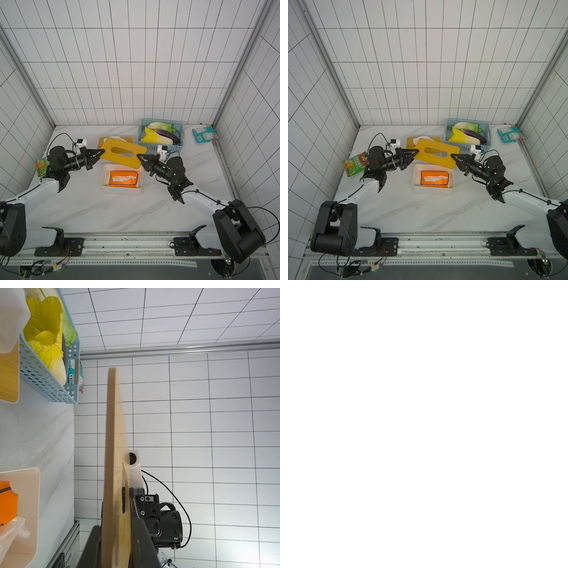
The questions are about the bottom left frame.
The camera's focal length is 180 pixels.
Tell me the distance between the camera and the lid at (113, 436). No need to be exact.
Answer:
Approximately 0.09 m
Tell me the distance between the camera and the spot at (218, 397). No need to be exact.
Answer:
Approximately 0.85 m
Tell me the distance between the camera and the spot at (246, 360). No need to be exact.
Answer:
Approximately 0.87 m
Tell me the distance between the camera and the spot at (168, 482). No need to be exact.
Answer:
Approximately 0.81 m
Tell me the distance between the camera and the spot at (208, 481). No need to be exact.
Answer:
Approximately 0.83 m
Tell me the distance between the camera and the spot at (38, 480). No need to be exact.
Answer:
Approximately 0.26 m
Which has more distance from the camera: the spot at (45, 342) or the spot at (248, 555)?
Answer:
The spot at (248, 555)
